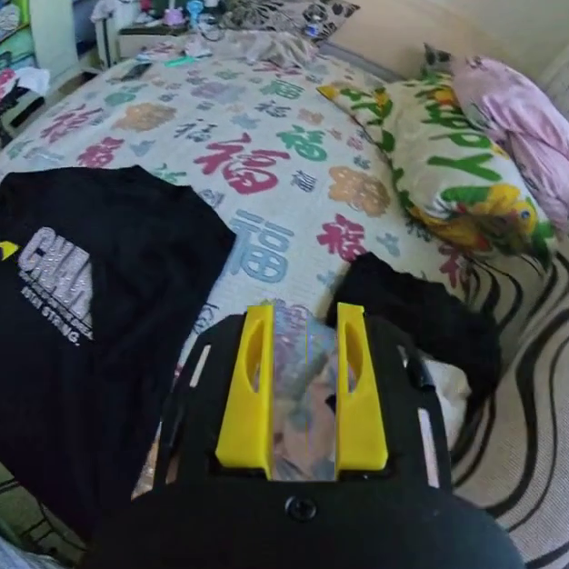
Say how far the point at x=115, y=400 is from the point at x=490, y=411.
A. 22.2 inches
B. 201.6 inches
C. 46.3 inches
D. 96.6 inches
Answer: A
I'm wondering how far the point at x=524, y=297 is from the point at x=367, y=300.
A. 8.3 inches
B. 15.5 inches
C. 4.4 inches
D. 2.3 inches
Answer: B
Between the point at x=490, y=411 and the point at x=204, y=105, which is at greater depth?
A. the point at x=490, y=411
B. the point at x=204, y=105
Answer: B
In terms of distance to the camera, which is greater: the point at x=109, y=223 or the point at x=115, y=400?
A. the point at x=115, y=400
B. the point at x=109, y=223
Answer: B
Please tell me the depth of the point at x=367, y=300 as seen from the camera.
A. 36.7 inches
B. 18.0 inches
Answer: B
